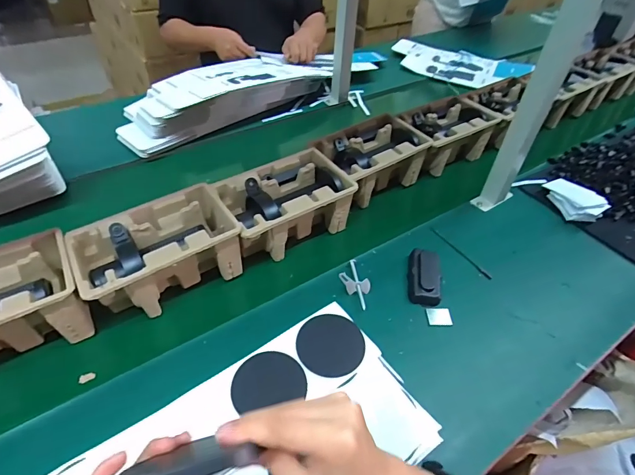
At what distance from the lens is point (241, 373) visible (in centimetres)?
49.1

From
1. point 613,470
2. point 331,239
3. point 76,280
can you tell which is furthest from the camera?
point 613,470

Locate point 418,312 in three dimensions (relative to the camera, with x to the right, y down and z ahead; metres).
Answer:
(0.160, 0.120, 0.600)

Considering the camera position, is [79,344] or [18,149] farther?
[18,149]

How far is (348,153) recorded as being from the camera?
771 millimetres

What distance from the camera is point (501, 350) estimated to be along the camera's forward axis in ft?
1.83

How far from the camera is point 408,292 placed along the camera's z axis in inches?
24.59

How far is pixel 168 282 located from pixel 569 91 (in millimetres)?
1122

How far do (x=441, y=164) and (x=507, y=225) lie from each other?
19.7 centimetres

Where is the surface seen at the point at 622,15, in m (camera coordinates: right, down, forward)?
(1.053, -0.768, 1.305)

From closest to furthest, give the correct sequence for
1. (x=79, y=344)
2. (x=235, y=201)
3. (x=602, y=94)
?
(x=79, y=344)
(x=235, y=201)
(x=602, y=94)

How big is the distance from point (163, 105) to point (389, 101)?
4.646 ft

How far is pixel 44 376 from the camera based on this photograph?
0.54m

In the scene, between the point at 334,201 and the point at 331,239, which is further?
the point at 331,239

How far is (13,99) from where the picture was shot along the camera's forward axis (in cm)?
81.5

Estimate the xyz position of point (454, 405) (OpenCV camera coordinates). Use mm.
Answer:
(183, 225, 506)

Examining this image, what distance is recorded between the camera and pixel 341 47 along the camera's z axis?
1032 millimetres

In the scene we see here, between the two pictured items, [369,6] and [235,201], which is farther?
[369,6]

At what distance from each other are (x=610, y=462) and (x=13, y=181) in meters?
1.40

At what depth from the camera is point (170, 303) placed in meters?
0.60

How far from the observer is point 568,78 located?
1096 millimetres

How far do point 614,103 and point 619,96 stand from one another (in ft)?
0.09

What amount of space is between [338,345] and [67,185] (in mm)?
679
